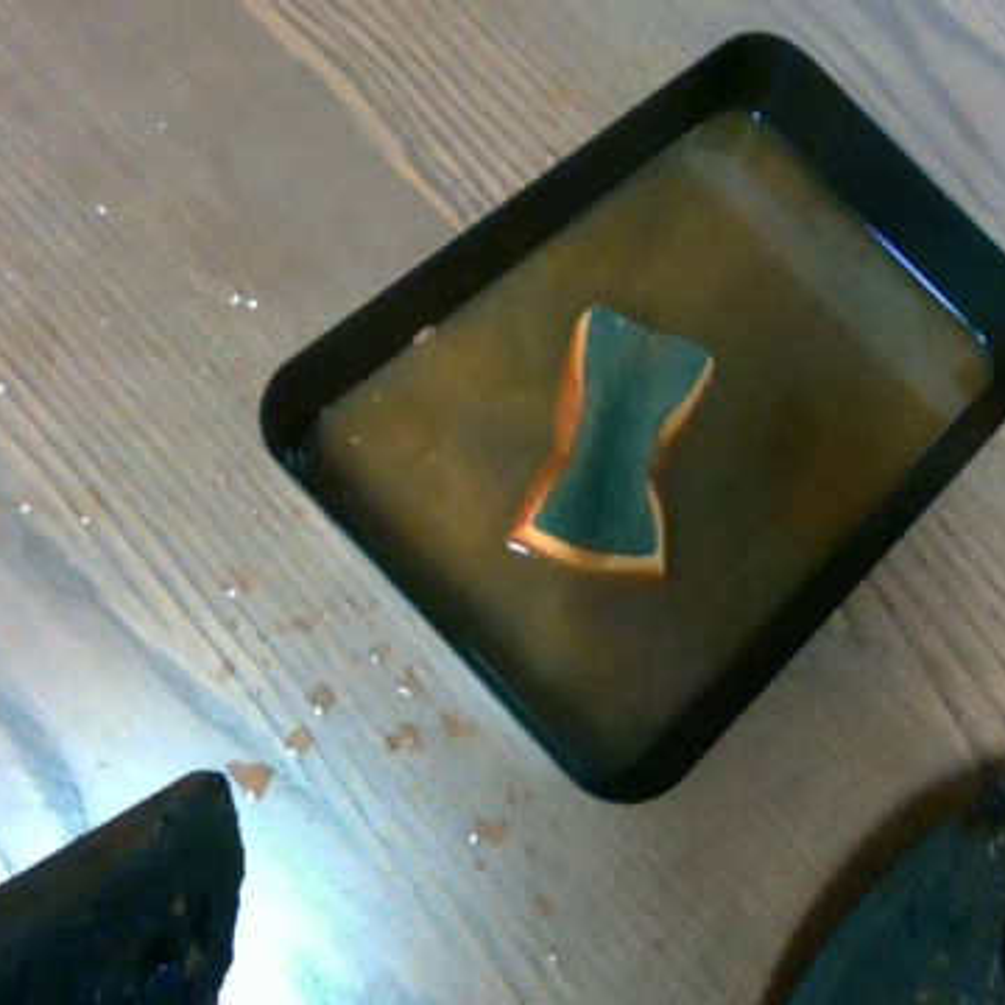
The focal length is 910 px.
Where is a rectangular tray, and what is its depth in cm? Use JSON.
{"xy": [302, 420], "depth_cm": 32.5}
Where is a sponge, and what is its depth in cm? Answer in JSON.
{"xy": [612, 456], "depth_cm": 32.1}
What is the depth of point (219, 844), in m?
0.095
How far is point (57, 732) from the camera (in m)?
0.295
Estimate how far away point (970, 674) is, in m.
0.361
